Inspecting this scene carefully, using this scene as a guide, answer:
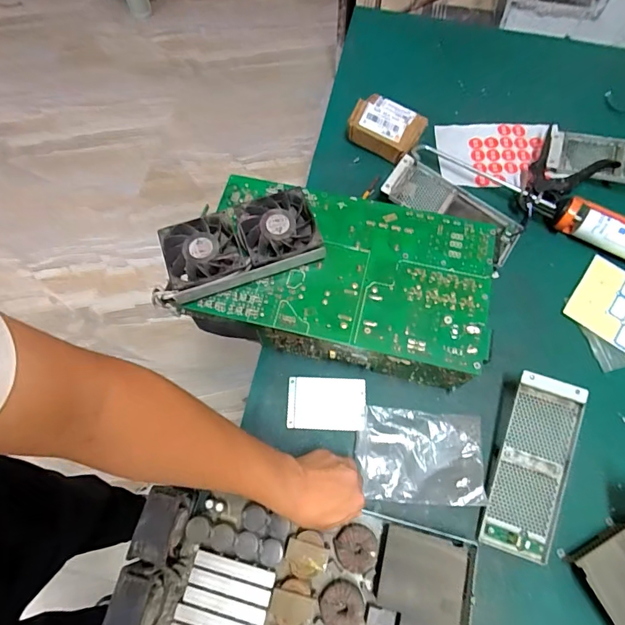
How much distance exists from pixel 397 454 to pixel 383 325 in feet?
0.590

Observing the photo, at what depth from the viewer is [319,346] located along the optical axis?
22.91 inches

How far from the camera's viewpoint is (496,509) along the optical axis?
55.5 cm

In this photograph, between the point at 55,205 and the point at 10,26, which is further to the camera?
the point at 10,26

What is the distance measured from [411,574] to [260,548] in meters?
0.178

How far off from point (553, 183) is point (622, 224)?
4.69 inches

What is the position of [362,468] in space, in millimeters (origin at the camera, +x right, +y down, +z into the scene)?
(63, 198, 554)

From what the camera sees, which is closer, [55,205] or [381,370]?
[381,370]

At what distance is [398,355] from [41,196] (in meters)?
1.655

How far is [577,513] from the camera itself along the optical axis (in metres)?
0.567

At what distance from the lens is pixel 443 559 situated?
510mm

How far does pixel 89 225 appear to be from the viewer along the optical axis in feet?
5.348

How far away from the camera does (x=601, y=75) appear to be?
81.9 cm

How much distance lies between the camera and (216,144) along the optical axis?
5.600 ft

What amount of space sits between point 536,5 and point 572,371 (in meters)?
1.325

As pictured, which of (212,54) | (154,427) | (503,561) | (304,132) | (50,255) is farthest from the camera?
(212,54)

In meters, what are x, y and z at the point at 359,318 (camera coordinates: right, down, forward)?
(0.058, 0.007, 0.542)

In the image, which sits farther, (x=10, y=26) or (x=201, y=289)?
(x=10, y=26)

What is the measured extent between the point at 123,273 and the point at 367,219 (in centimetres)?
117.3

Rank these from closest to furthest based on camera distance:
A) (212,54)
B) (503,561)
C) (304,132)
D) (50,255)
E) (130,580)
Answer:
(130,580) < (503,561) < (50,255) < (304,132) < (212,54)

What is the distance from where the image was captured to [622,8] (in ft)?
4.325

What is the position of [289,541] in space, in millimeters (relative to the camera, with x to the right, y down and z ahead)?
(-28, 276, 525)

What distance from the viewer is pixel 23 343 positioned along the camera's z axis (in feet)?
0.966
